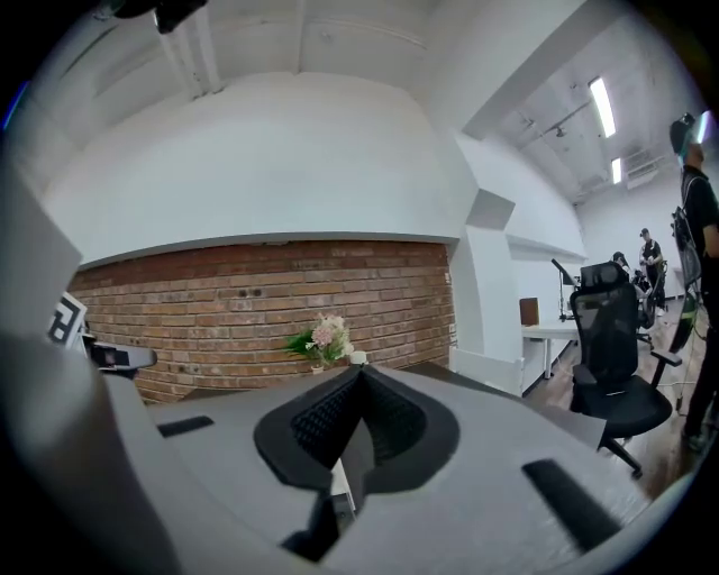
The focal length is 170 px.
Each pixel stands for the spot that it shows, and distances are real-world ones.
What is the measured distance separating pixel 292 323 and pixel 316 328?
218mm

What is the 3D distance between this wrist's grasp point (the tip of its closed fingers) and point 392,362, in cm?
81.5

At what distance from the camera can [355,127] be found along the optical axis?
0.847 meters

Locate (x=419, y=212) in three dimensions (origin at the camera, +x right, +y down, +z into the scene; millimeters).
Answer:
(309, -367, 834)

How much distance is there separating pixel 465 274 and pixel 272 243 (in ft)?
3.419

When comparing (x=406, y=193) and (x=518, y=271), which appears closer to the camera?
(x=406, y=193)

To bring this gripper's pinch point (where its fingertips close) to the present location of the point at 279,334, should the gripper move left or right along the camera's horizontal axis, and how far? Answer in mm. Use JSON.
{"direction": "left", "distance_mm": 365}

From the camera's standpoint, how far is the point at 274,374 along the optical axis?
0.672 m

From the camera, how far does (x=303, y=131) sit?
0.757 m

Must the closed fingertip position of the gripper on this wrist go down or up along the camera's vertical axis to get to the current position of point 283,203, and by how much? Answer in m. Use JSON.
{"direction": "up", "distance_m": 0.397}

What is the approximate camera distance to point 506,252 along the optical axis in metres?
0.898

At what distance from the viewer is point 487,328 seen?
0.770 meters

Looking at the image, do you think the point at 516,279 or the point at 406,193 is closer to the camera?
the point at 406,193

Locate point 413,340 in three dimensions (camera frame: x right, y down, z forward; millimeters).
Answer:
(286, 317, 866)

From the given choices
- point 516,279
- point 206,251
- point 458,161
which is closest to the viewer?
point 206,251

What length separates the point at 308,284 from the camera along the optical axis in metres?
0.780

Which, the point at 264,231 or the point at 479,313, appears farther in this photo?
the point at 479,313

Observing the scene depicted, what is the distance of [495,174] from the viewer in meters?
0.785

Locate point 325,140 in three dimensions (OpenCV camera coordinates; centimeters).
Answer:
(-19.9, -78.9, 77.6)

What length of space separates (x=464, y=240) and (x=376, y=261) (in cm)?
51.9

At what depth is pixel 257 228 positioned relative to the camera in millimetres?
628

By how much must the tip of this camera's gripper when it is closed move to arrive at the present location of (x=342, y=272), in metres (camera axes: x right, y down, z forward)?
(-0.086, -0.102, 0.723)

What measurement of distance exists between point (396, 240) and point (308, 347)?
71.4 cm

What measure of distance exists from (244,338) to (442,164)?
59.38 inches

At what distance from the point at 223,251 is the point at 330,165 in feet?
2.255

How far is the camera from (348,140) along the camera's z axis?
0.812 m

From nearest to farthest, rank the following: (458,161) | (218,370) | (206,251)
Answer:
(218,370) → (206,251) → (458,161)
